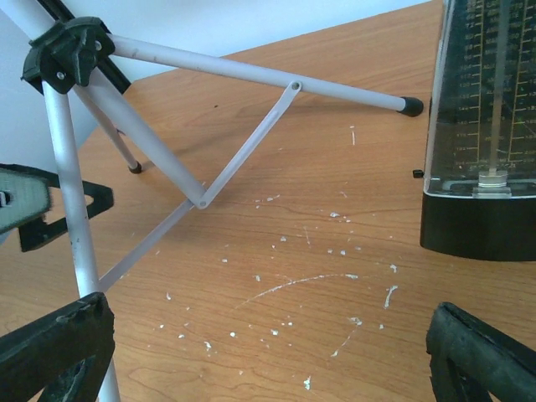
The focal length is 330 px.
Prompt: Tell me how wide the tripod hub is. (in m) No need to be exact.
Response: 0.04m.

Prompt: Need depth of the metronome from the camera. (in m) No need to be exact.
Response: 0.19m.

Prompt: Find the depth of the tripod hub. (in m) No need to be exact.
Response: 0.20m.

